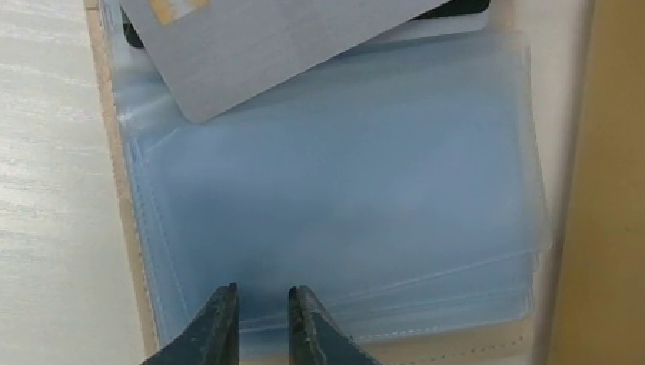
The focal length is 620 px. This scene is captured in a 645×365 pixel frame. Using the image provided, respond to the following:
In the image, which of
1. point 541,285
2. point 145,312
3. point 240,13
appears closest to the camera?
point 240,13

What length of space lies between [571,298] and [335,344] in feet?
0.310

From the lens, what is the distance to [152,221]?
140 mm

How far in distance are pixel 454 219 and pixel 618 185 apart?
0.039 metres

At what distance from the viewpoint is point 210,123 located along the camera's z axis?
0.139 meters

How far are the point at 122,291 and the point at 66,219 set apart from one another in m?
0.022

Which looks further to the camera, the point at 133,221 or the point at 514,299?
the point at 514,299

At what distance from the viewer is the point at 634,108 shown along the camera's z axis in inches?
5.89

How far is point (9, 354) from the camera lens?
142 millimetres

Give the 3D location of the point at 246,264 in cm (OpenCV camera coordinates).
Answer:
(-1.8, 2.0, 14.7)

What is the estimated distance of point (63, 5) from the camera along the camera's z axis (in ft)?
0.439

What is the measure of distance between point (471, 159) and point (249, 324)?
0.224 ft

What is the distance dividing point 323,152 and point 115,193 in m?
0.050

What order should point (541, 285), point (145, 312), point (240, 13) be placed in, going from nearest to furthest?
point (240, 13) < point (145, 312) < point (541, 285)

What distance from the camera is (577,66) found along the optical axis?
6.81 inches

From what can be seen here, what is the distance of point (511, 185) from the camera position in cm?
16.1

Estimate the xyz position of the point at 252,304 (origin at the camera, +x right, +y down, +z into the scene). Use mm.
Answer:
(-17, 30, 150)

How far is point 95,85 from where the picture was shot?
0.138m

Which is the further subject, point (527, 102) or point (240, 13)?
point (527, 102)

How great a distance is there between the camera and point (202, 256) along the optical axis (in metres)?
0.143

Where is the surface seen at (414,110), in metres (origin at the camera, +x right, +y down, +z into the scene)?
(0.021, -0.017, 0.152)
